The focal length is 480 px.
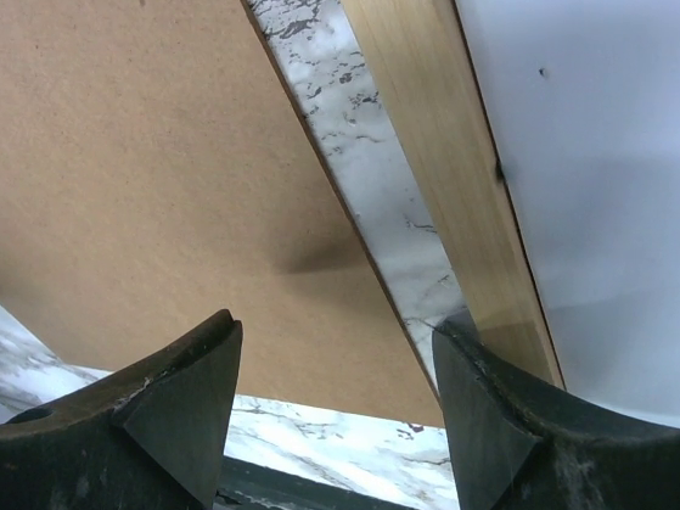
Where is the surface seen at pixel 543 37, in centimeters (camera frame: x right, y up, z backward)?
(3.6, 3.8, -8.3)

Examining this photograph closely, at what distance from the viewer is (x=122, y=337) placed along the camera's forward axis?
27.4 centimetres

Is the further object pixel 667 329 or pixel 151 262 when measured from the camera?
pixel 151 262

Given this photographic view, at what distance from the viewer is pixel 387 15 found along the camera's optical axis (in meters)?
0.085

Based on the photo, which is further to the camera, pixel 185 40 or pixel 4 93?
pixel 4 93

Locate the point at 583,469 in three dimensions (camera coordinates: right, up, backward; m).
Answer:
(0.028, -0.025, -0.053)

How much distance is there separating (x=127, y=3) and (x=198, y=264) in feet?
0.303

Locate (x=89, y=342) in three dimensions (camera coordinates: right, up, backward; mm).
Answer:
(-160, -56, -305)

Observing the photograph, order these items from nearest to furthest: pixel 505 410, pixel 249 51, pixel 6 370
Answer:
pixel 505 410, pixel 249 51, pixel 6 370

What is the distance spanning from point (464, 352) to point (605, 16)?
7.4cm

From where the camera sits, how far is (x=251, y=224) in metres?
0.153

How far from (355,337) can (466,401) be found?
0.068 m

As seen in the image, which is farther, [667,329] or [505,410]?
[667,329]

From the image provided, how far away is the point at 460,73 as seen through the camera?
87 mm

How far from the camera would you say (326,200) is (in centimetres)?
13.1

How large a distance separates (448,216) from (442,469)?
154 mm

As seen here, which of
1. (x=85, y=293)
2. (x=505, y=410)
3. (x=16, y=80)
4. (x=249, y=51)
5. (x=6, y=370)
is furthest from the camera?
(x=6, y=370)

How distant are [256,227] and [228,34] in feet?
0.192

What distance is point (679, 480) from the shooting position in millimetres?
42

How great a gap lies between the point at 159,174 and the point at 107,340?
0.172 meters

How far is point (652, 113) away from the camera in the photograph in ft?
0.274

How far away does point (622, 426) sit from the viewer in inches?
2.66

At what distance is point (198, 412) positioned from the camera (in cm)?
11.7
